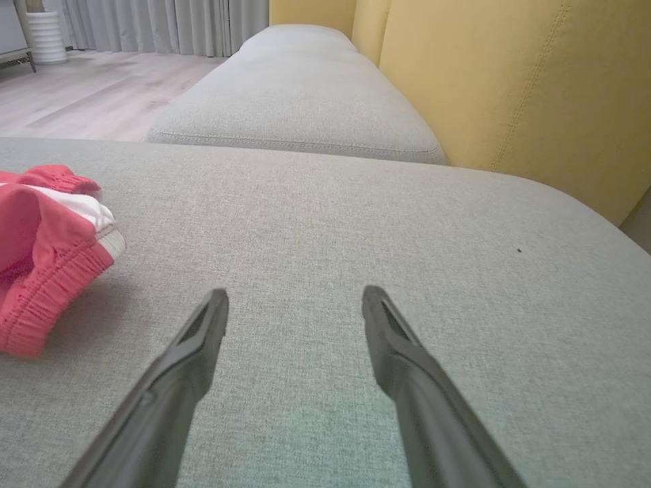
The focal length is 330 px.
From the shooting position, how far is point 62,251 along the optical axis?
14.5 cm

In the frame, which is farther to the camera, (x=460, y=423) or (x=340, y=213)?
(x=340, y=213)

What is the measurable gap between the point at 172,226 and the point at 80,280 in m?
0.103

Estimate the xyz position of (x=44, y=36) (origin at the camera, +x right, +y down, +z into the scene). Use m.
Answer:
(-2.229, -1.670, 2.477)

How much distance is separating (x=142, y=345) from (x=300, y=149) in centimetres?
47.3

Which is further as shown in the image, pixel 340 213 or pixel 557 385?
pixel 340 213

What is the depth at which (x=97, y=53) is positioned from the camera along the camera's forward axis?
10.311 feet

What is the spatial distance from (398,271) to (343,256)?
1.56 inches

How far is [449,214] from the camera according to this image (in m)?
0.323

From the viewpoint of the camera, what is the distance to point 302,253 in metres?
0.240

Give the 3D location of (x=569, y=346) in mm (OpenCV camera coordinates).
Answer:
(148, 62, 211)

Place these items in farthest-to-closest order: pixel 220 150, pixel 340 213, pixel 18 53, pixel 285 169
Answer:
1. pixel 18 53
2. pixel 220 150
3. pixel 285 169
4. pixel 340 213

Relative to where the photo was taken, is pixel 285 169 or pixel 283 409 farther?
pixel 285 169

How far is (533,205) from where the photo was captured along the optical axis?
1.240 ft

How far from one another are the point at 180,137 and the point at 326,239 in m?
0.429

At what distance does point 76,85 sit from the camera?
2.083 metres

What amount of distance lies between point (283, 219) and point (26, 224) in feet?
0.548

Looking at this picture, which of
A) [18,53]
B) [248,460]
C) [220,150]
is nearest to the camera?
[248,460]

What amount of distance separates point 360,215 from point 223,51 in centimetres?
374.0

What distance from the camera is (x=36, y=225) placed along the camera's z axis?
0.488 ft

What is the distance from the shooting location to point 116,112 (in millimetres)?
1699

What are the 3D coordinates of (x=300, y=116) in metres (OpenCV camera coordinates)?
(-0.046, -0.227, 0.616)

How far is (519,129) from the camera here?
1.819 ft
